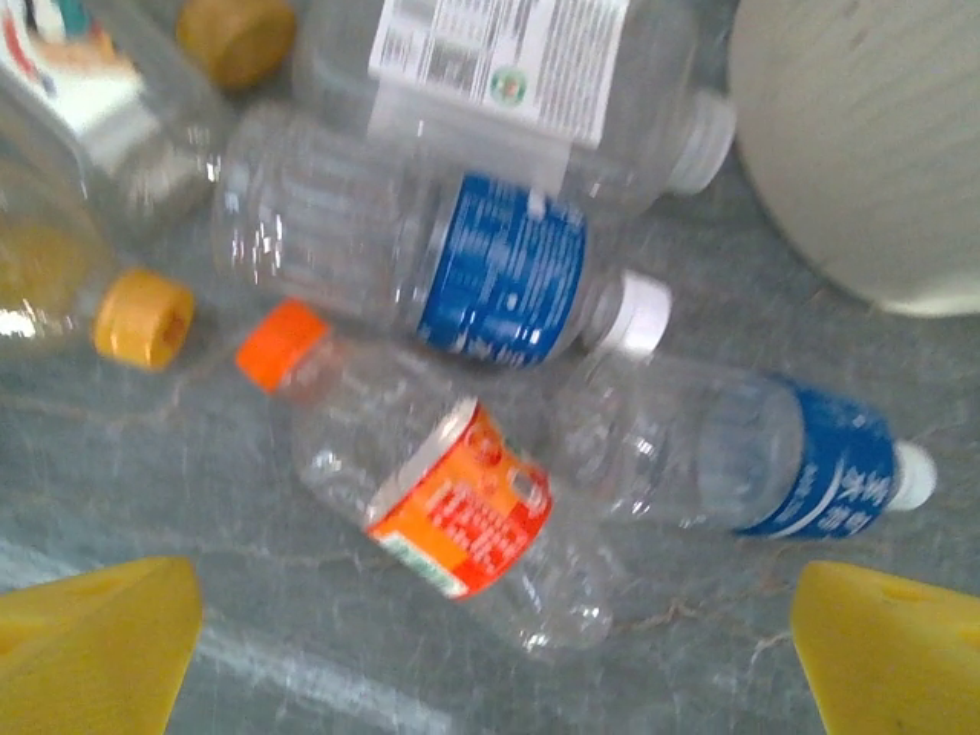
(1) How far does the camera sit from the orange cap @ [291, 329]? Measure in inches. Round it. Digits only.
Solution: 8
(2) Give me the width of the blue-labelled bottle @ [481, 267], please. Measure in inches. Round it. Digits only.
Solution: 2
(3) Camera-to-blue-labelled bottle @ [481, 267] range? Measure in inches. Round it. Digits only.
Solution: 8
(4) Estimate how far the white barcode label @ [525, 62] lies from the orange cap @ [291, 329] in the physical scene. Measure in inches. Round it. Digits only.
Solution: 5
